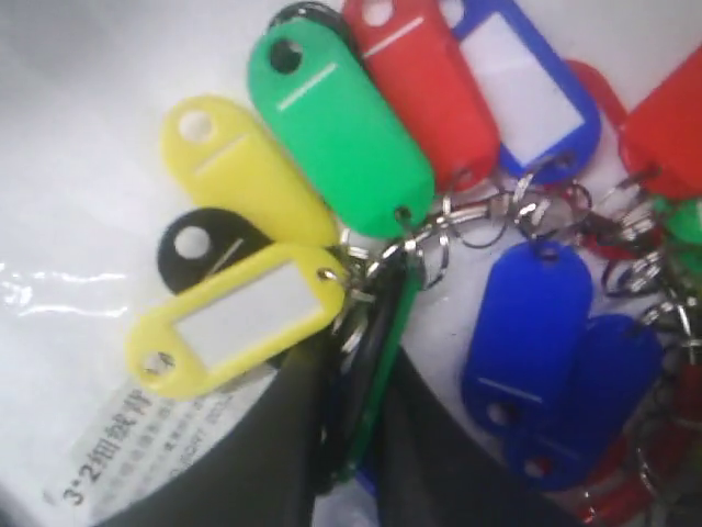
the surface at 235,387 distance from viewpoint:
120 mm
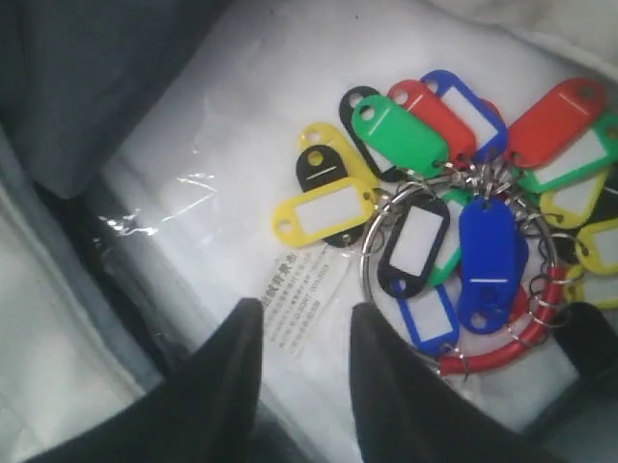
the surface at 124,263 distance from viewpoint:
212 mm
